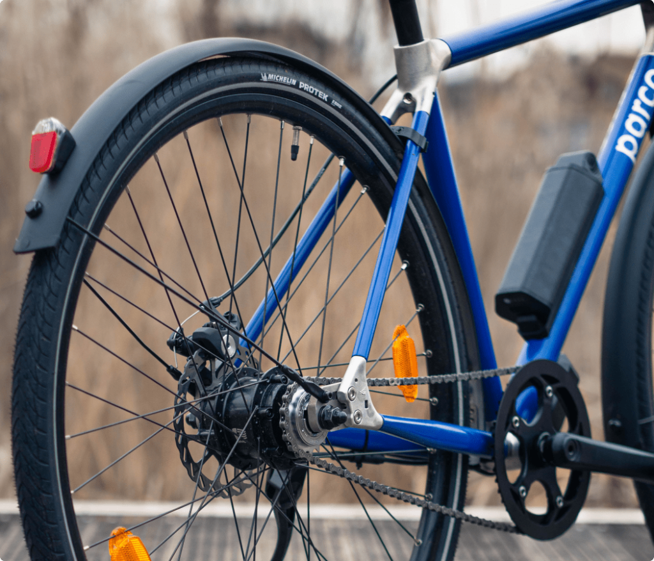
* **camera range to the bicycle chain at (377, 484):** 105cm
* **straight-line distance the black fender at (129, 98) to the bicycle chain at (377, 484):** 48cm
